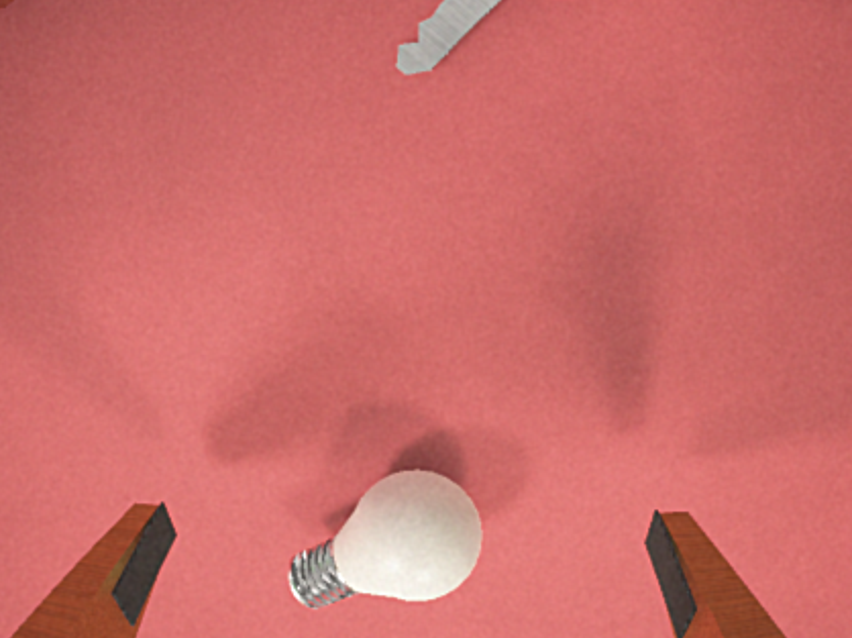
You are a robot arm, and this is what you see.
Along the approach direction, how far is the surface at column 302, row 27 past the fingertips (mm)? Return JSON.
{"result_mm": 18}
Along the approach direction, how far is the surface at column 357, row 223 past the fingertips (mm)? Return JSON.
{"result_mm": 19}
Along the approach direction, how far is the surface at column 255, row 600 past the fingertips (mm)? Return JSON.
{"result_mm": 19}
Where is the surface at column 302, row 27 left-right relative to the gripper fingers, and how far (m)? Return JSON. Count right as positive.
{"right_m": -0.013}
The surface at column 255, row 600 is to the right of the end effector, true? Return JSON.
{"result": false}
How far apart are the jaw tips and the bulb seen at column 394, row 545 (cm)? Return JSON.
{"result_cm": 0.5}
